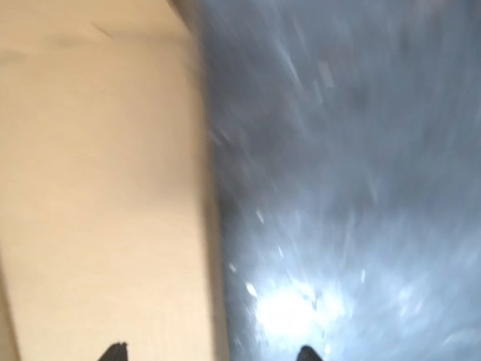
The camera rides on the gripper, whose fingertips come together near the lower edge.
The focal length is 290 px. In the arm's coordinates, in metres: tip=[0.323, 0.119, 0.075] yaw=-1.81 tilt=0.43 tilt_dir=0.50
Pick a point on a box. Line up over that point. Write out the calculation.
Box: pixel (15, 227)
Where the gripper would land: (243, 274)
Error right in the picture ≈ -0.151 m
Error up in the picture ≈ 0.015 m
Picture right, in the arm's axes = (cos(yaw), sin(yaw)) = (cos(-1.81), sin(-1.81)) = (-0.237, -0.972)
Picture up, in the arm's axes = (-sin(yaw), cos(yaw)) = (0.972, -0.237)
Move = error right × picture right + error up × picture up = -0.151 × (-0.237, -0.972) + 0.015 × (0.972, -0.237) = (0.050, 0.143) m
New position = tip + move = (0.323, 0.119) + (0.050, 0.143) = (0.373, 0.262) m
Length of the move = √(0.050² + 0.143²) = 0.151 m
Lined up to begin with (within 0.02 m)? 0.151 ≥ 0.02, so no
